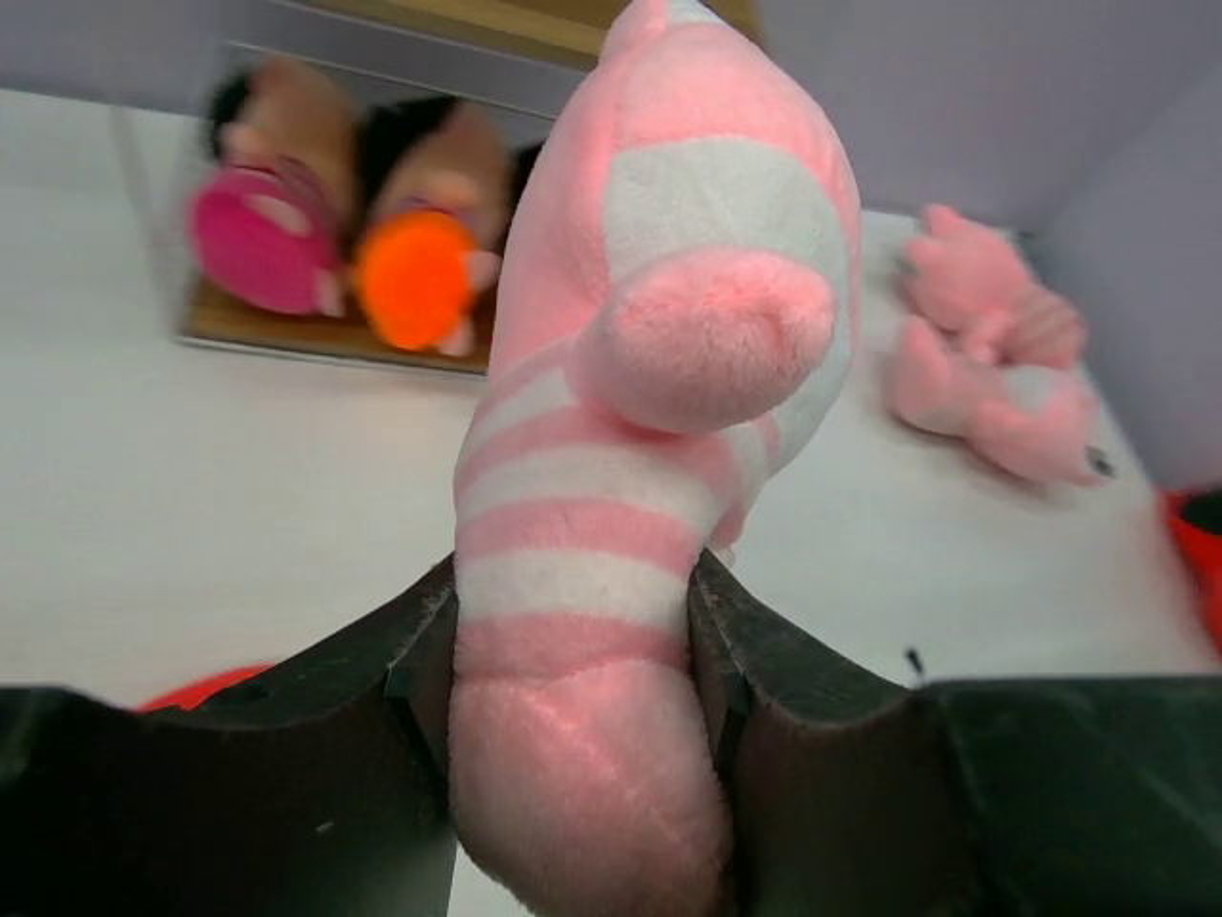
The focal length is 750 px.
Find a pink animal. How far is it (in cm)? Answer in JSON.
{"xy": [676, 306], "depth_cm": 10.9}
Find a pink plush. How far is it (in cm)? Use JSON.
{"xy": [1024, 415], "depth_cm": 58.5}
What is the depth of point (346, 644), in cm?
9.1
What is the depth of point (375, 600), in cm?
43.1
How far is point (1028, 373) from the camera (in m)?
0.61
